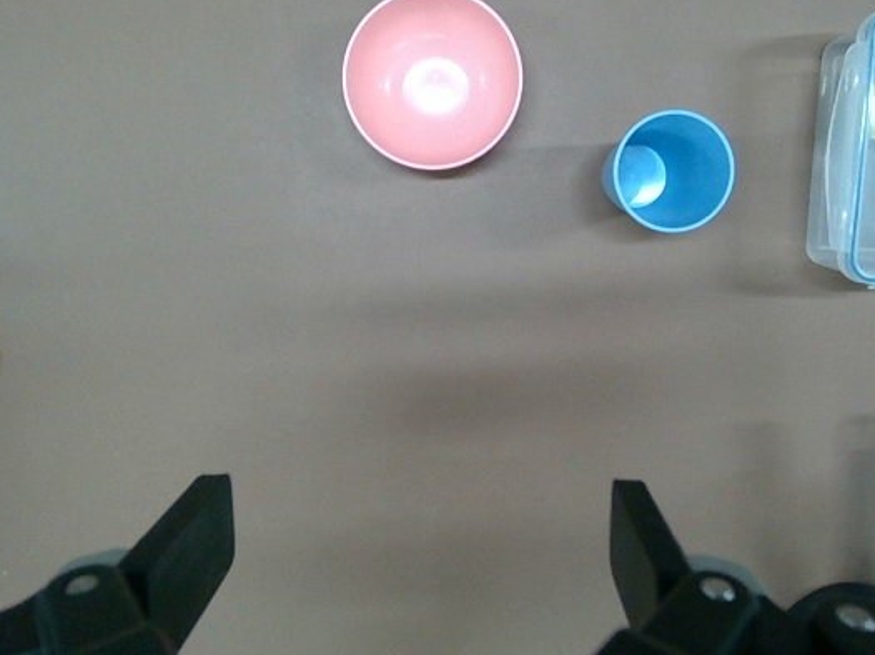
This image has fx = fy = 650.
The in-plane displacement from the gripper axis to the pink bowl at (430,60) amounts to 1.8 centimeters left and 17.7 centimeters up.
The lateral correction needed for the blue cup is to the right.
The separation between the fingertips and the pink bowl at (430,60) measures 41.8 centimeters.
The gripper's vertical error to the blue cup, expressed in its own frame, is 9.1 centimeters up.
